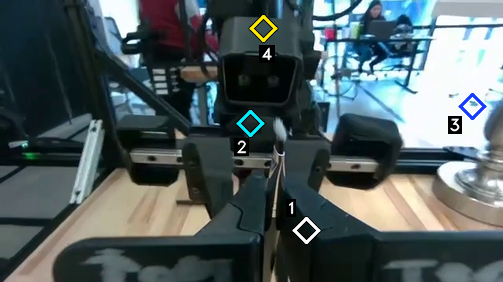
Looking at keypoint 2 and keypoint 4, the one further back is keypoint 2.
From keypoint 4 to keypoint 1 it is 12.2 cm.
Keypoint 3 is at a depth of 320.0 cm.
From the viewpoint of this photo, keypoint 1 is 6.5 cm away.
